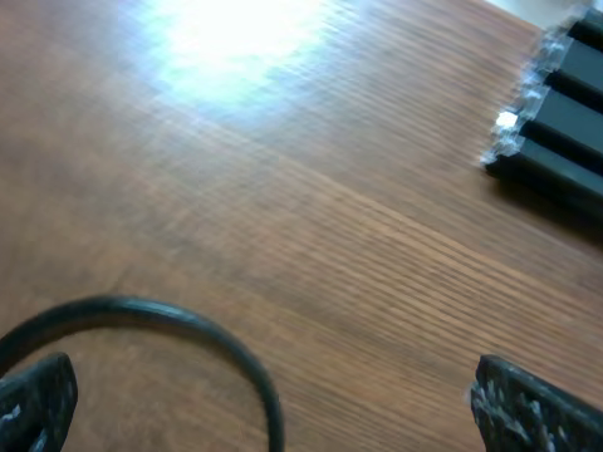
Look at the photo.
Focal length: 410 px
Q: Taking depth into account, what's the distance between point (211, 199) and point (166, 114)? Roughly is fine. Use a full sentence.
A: The direct distance between point (211, 199) and point (166, 114) works out to 37 mm.
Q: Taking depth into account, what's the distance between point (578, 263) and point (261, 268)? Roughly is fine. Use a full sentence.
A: The direct distance between point (578, 263) and point (261, 268) works out to 123 mm.
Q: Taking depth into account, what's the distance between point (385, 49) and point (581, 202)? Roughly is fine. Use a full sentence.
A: The direct distance between point (385, 49) and point (581, 202) works out to 93 mm.
